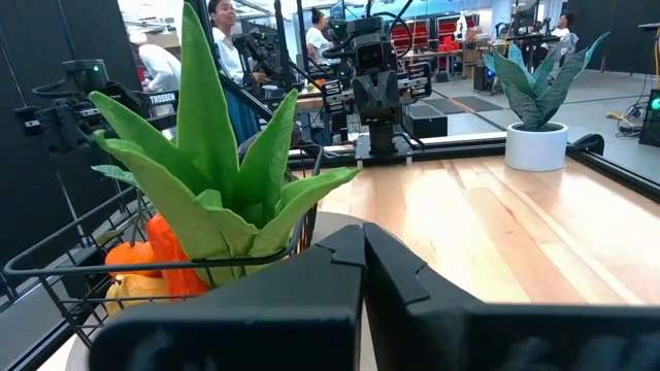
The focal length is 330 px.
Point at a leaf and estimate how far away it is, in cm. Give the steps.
Position in the image: (204, 130)
Opposite edges: (179, 110), (225, 98)
Span in pixels = √((225 − 179)² + (110 − 98)²) = 48 px
Real span ≈ 2.3 cm
Depth = focal length × real span ÷ span in pixels = 330 × 2.3 ÷ 48 = 15.8 cm
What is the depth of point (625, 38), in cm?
485.3
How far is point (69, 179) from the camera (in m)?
2.338
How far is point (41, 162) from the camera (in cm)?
213.2
